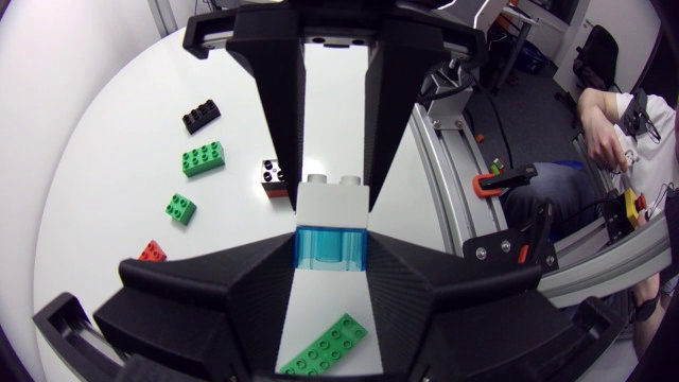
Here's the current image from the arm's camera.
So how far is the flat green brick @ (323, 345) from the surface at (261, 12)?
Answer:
Straight line: 26.3 centimeters.
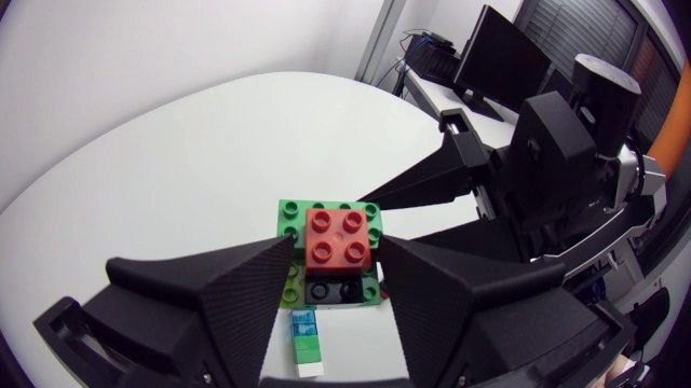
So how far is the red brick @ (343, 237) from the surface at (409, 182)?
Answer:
Straight line: 5.7 centimeters.
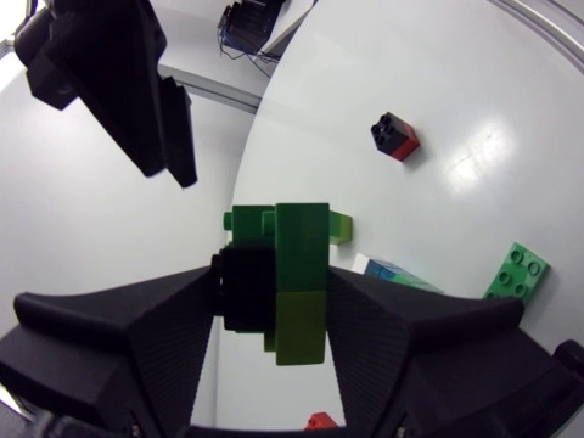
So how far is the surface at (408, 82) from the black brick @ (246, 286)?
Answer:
Straight line: 31.3 centimeters.
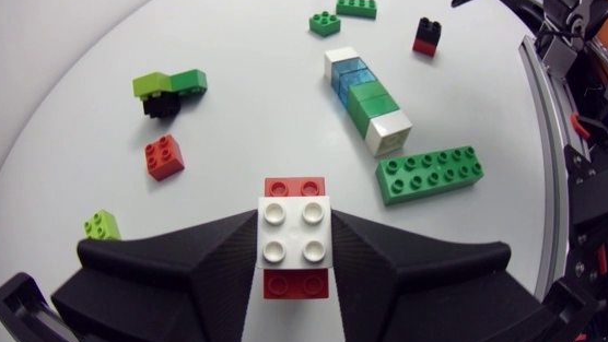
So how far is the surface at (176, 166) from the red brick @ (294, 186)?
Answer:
Straight line: 13.7 centimeters.
